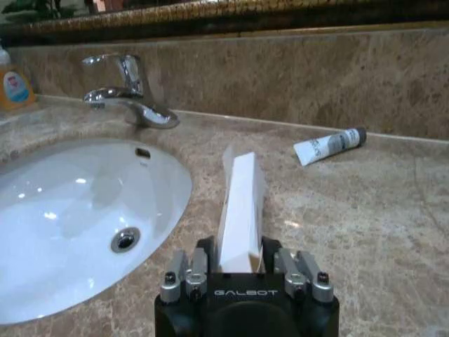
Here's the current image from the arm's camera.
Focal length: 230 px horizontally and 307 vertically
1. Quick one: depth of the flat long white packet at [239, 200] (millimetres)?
About 235 mm
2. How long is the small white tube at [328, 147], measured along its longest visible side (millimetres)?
About 117 mm
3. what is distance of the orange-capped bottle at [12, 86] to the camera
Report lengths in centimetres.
About 72.2 cm
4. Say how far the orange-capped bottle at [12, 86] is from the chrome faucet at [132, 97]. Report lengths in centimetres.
About 55.3 cm
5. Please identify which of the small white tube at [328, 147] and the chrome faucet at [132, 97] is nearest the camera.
The small white tube
